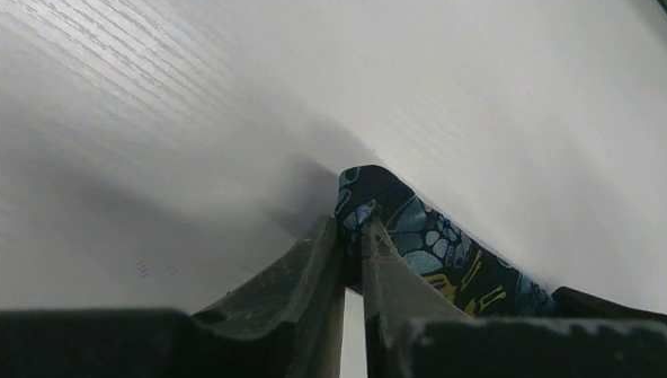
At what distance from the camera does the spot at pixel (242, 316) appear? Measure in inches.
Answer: I'd estimate 3.0in.
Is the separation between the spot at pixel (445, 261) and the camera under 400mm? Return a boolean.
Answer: true
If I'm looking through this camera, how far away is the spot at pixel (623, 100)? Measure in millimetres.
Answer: Its depth is about 281mm.
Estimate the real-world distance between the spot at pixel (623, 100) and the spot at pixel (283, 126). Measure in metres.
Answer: Roughly 0.227m.
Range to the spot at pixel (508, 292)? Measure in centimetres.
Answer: 22.7cm.
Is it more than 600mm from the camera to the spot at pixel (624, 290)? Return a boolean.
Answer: false
